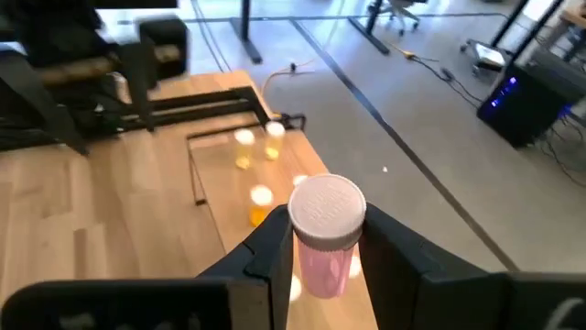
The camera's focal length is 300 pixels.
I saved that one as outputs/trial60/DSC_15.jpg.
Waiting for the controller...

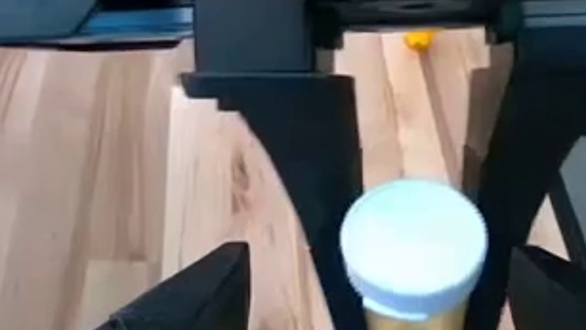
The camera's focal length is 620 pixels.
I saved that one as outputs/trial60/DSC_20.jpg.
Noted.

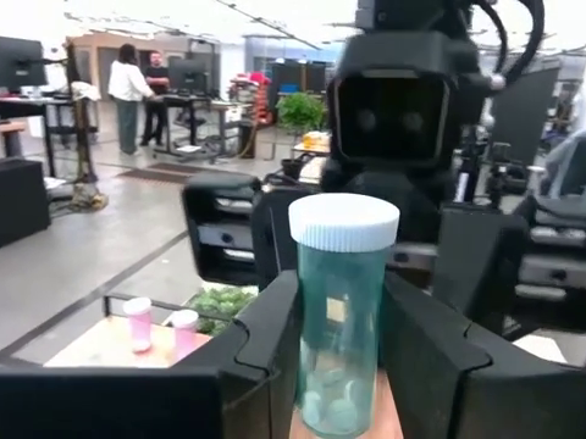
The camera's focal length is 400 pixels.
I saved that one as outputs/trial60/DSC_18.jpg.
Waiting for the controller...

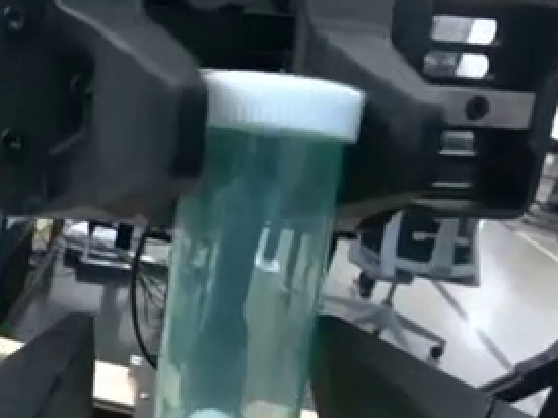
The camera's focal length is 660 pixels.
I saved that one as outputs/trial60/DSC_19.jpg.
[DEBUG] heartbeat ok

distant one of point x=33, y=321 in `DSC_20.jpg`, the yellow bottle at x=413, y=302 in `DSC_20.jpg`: point x=33, y=321 in `DSC_20.jpg`
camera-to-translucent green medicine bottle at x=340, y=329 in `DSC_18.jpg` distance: 0.10 metres
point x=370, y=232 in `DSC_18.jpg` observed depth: 0.09 metres
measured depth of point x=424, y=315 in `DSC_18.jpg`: 0.08 metres
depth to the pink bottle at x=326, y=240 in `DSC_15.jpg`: 0.09 metres
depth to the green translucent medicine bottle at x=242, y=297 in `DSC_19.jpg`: 0.10 metres
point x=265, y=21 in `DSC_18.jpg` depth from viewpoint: 5.03 metres
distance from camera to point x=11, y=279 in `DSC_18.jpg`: 2.53 metres
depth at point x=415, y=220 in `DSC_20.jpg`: 0.11 metres
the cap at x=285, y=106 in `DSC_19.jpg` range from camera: 0.10 metres
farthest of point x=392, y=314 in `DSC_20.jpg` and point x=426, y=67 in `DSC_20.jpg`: point x=426, y=67 in `DSC_20.jpg`
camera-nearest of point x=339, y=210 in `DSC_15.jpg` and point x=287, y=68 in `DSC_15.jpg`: point x=339, y=210 in `DSC_15.jpg`
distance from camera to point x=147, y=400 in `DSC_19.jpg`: 0.75 metres
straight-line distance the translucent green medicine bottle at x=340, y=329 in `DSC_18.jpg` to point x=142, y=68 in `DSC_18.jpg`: 5.99 metres
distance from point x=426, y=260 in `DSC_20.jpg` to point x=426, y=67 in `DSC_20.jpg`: 0.47 metres
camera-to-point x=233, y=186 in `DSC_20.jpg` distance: 0.44 metres
